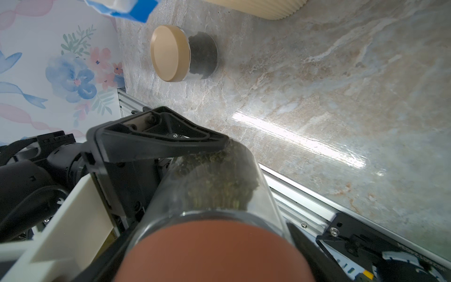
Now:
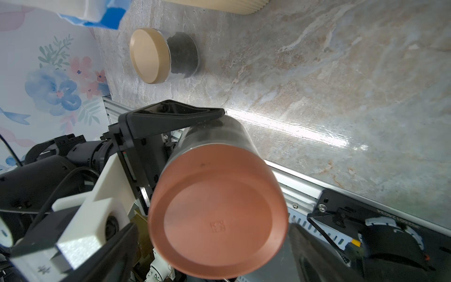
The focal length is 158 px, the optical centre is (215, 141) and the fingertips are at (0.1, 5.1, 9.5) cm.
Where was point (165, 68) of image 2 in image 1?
[183, 67]
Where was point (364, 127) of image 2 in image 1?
[393, 152]
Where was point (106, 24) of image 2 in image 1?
[135, 16]
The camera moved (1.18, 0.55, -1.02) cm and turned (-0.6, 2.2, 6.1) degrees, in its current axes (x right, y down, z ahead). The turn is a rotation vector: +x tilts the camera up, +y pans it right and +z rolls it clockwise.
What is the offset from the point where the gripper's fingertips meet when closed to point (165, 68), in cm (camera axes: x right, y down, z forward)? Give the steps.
Match in image 1: (183, 67)
Lens distortion: small
Corrected for the turn = (183, 67) rotated by (0.6, -2.2, -6.1) degrees = (169, 68)
Disparity in x = 169 - 165 = 4 px, too small to triangulate
Estimated depth ≈ 27.3 cm
Right of the camera ≈ -8.7 cm
Down from the camera ≈ -11.7 cm
From the fingertips = (right, down, depth) - fingertips = (-8.7, -11.7, 27.3) - (0.1, 5.1, 9.5) = (-8.8, -16.8, 17.8) cm
Between the fingers? no
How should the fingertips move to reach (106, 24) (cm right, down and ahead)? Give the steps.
Match in image 1: (135, 16)
Lens distortion: small
Corrected for the turn = (135, 16) rotated by (0.6, -2.2, -6.1) degrees = (113, 20)
Disparity in x = 113 - 106 = 7 px, too small to triangulate
Estimated depth ≈ 9.7 cm
Right of the camera ≈ -6.7 cm
Down from the camera ≈ -6.7 cm
From the fingertips = (right, down, depth) - fingertips = (-6.7, -6.7, 9.7) - (0.1, 5.1, 9.5) = (-6.8, -11.8, 0.2) cm
Between the fingers? no
